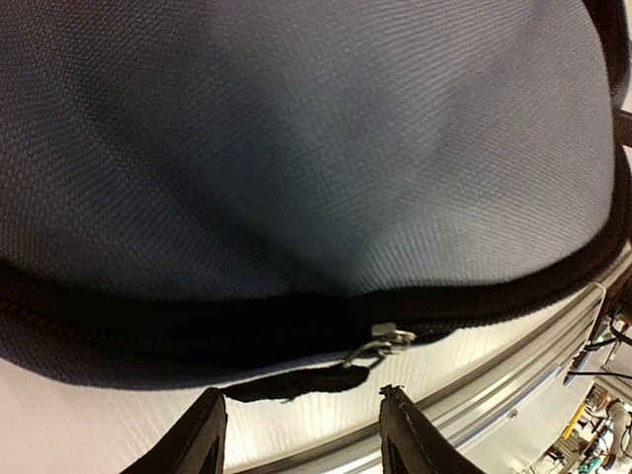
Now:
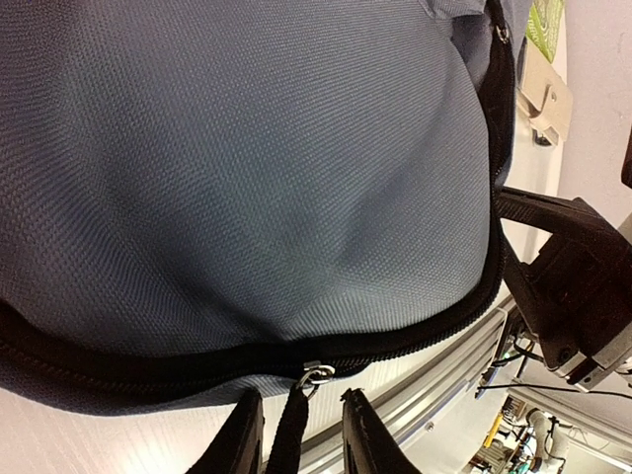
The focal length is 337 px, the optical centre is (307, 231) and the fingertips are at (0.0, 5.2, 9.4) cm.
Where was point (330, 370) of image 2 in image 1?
[408, 337]
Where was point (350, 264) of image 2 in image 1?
[442, 170]
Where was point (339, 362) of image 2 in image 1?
[422, 327]
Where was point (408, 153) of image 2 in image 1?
[509, 40]
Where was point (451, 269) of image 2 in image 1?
[577, 196]
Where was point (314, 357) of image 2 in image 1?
[388, 318]
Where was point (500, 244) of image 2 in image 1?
[626, 176]
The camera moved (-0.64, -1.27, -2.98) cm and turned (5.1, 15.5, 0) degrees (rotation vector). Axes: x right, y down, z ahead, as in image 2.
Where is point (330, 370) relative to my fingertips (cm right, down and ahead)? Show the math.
In image 1: (408, 337)
Lens distortion: too large to triangulate
Estimated depth ≈ 9.6 cm
Right of the camera ≈ 0.7 cm
Down from the camera ≈ 4.2 cm
Offset = (right, down, depth) - fingertips = (0.7, 4.2, 9.6) - (0.0, 5.2, 9.4) = (0.7, -1.0, 0.2) cm
Is that point where the fingertips would close? maybe
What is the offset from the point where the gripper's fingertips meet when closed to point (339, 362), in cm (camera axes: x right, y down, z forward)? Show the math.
In image 1: (422, 327)
Lens distortion: too large to triangulate
Estimated depth ≈ 10.0 cm
Right of the camera ≈ 1.0 cm
Down from the camera ≈ 4.1 cm
Offset = (right, down, depth) - fingertips = (1.0, 4.1, 10.0) - (0.0, 5.2, 9.4) = (1.0, -1.1, 0.6) cm
Is that point where the fingertips would close? maybe
